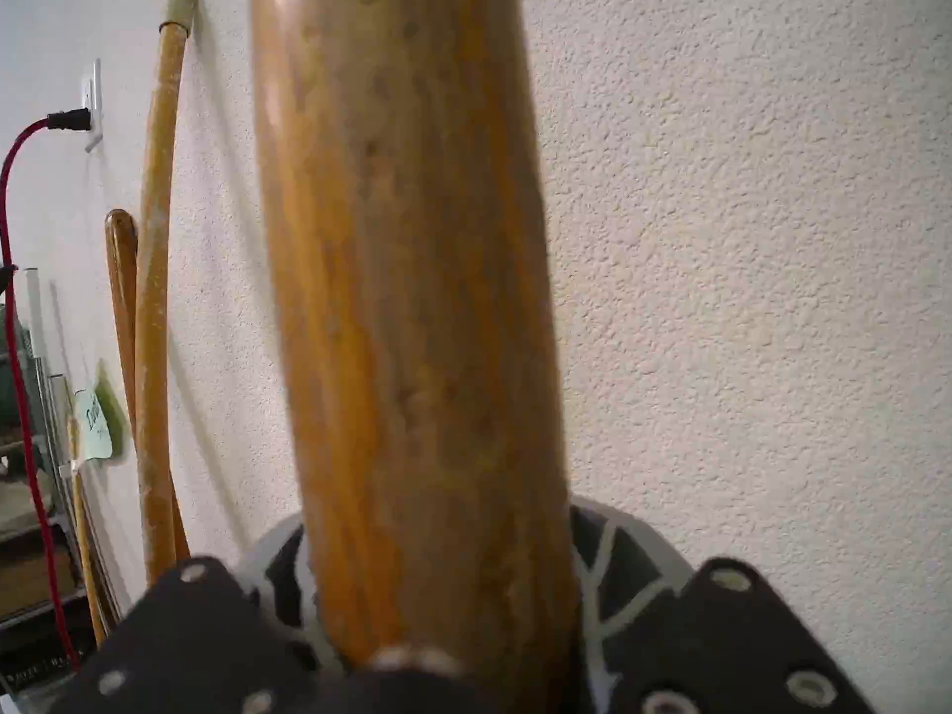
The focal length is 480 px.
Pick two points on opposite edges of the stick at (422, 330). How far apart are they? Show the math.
Real size ≈ 3.8 cm
Edge pixels: (281, 345), (552, 317)
Apparent size = sqrt((552 - 281)^2 + (345 - 317)^2) = 272 px
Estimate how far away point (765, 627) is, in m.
0.061
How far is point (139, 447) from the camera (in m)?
0.349
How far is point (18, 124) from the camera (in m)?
0.820
